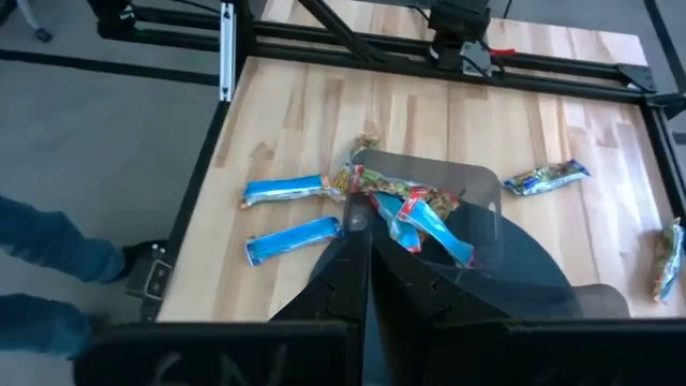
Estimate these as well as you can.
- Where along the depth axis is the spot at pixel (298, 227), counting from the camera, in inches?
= 18.9
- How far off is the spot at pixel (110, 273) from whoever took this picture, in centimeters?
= 117.0
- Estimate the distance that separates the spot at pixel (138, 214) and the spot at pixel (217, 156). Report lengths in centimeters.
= 101.2
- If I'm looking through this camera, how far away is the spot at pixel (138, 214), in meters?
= 1.356
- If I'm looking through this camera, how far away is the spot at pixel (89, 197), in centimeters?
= 138.3
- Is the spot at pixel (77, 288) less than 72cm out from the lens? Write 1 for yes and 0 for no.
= 0
